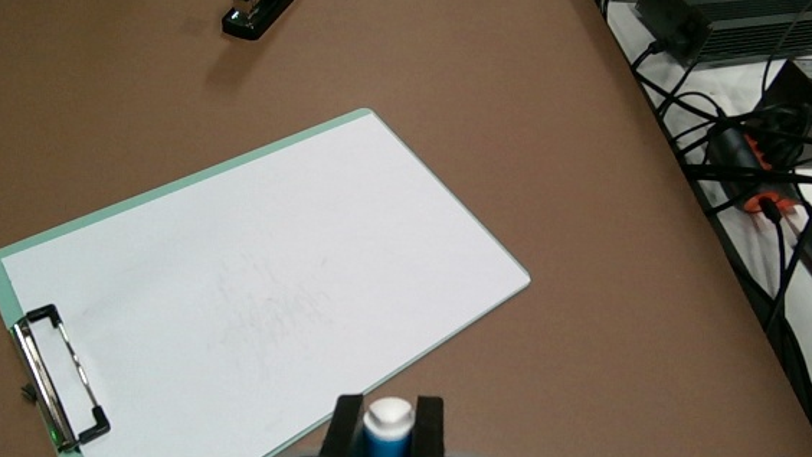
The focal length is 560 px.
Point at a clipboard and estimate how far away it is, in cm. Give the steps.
Position in the image: (264, 286)
Opposite edges: (53, 390), (477, 220)
Apparent size = √((477 - 53)² + (390 - 220)²) = 457 px
Real size ≈ 30.0 cm
Distance = focal length × real size / apparent size = 560 × 30.0 / 457 = 36.8 cm
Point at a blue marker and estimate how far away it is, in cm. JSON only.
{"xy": [389, 415], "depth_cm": 14.0}
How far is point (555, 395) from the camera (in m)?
0.365
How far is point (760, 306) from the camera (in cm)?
44.5
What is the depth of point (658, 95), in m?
0.597
